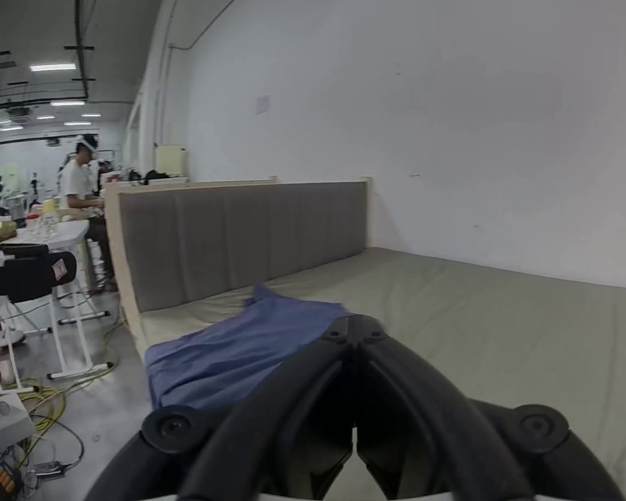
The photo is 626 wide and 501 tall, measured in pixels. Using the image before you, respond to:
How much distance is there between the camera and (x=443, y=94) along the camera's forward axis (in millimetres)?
955

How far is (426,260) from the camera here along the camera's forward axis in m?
1.125

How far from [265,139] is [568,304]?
2.189m

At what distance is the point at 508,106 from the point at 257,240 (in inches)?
45.36

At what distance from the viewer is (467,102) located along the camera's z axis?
88.7cm

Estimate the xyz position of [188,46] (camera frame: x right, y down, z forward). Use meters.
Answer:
(-2.359, -3.389, 3.340)

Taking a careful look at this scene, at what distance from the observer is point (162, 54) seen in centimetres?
323.0

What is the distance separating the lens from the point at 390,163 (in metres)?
1.259

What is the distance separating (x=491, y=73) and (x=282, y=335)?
1.269 meters

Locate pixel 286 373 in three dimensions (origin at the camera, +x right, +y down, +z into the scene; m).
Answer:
(-0.009, 0.038, 0.077)

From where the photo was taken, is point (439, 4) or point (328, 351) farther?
point (439, 4)

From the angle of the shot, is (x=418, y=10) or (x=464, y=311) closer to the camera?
(x=464, y=311)

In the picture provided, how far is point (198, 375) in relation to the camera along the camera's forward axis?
1.489ft

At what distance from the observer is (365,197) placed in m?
1.329

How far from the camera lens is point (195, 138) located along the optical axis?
10.717 feet

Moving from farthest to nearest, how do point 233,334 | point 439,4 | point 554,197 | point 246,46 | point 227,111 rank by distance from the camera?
point 227,111 > point 246,46 > point 439,4 > point 554,197 > point 233,334

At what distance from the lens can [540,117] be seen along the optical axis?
67.4 centimetres

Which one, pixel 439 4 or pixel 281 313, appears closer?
pixel 281 313

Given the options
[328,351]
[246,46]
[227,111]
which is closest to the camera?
[328,351]

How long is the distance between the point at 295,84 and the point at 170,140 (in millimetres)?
3228

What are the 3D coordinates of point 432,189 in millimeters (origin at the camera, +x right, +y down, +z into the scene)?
(562, -280, 1126)

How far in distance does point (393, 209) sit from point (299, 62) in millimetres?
1294

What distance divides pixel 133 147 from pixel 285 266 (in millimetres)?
5806
